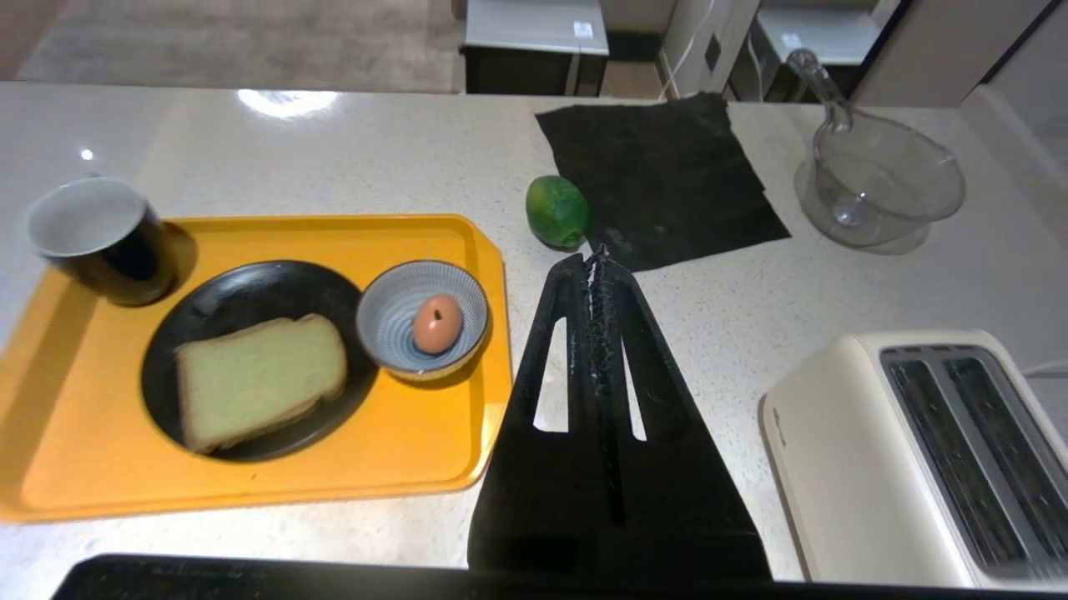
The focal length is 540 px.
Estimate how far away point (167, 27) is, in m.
2.00
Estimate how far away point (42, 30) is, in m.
1.92
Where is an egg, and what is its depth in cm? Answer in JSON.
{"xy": [437, 324], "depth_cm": 48.1}
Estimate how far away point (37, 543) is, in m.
0.40
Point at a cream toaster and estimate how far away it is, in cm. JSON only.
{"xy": [926, 451], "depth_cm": 33.1}
